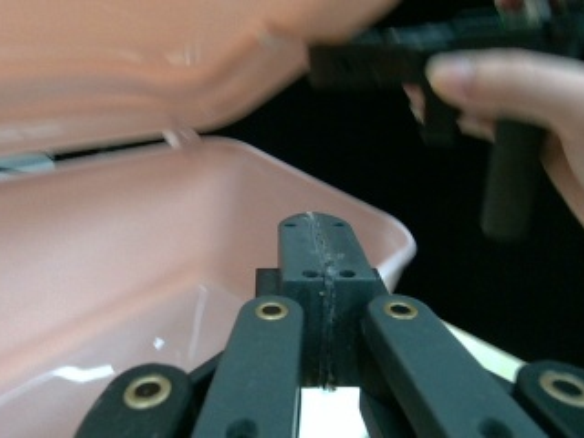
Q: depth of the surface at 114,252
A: It's 26.7 cm away.
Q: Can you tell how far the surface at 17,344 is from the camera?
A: The camera is 23.3 cm from the surface at 17,344.
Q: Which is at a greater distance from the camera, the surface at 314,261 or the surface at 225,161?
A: That would be the surface at 225,161.
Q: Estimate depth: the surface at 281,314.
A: Roughly 6.9 cm from the viewpoint.
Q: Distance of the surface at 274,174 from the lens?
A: 28.0 cm.
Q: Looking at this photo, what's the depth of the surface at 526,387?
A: Roughly 5.4 cm from the viewpoint.
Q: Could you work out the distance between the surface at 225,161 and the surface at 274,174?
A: It comes to 4.4 cm.
